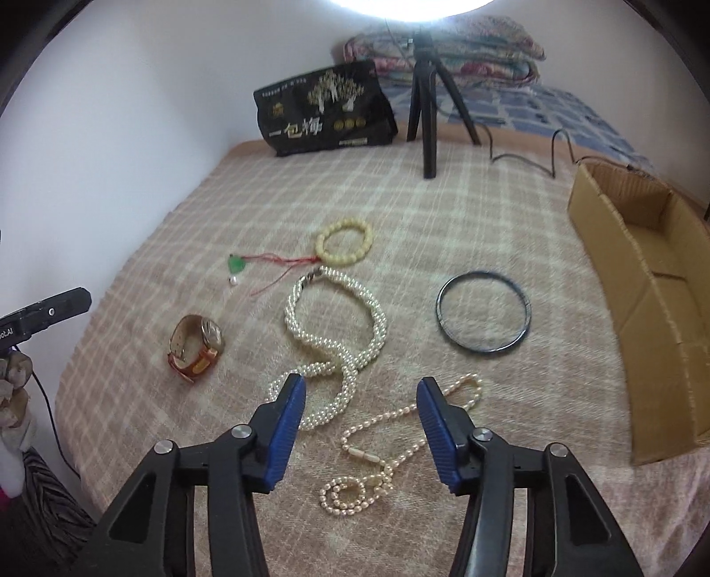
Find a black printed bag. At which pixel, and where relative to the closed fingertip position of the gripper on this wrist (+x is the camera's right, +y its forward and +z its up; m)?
(324, 111), offset (-0.054, 0.227, 0.355)

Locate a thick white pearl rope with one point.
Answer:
[351, 337]

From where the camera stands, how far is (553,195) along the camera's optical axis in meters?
0.23

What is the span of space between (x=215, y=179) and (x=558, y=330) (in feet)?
2.02

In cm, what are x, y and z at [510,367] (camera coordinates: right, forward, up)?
(9.7, 15.0, -3.7)

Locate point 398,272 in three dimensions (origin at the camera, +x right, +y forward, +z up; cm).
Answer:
(3.3, 21.5, 2.8)

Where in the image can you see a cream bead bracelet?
[344, 242]

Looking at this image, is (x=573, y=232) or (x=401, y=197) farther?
(x=401, y=197)

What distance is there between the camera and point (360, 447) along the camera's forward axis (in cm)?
14.6

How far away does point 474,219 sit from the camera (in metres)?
0.23

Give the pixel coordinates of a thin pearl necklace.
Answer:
[377, 462]

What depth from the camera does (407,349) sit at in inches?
6.89

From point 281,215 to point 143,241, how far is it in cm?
34.6

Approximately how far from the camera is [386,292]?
20.6 centimetres

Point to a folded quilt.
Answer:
(444, 49)

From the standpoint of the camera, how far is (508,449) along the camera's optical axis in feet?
0.21

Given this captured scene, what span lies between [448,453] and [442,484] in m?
0.08

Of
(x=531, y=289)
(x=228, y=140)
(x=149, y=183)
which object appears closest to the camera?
(x=531, y=289)

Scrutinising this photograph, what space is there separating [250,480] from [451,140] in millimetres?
456

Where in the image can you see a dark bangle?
[484,313]

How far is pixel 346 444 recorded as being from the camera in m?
0.15

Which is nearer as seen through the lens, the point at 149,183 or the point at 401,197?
the point at 401,197

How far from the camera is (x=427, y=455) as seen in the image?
0.442ft
